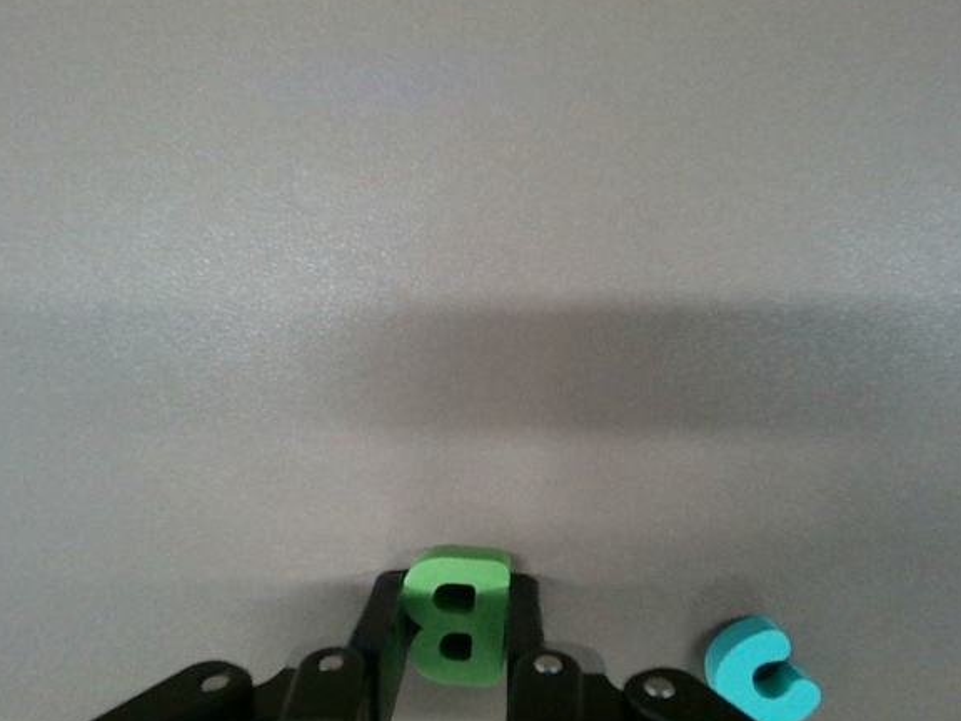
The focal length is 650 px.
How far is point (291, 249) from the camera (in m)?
0.149
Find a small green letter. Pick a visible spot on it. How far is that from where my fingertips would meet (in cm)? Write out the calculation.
Where the fingertips would meet: at (455, 634), depth: about 16.4 cm
Small green letter: at (454, 594), depth: about 15.3 cm
Ahead = object depth - fingertip depth = 15.3 - 16.4 = -1.1 cm
Right of the fingertips: about 0.1 cm
Down from the fingertips: about -1.4 cm
Distance = sqrt(ahead^2 + right^2 + down^2) = sqrt((-1.1)^2 + 0.1^2 + (-1.4)^2) = 1.8 cm
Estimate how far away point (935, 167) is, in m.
0.145
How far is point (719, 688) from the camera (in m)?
0.152
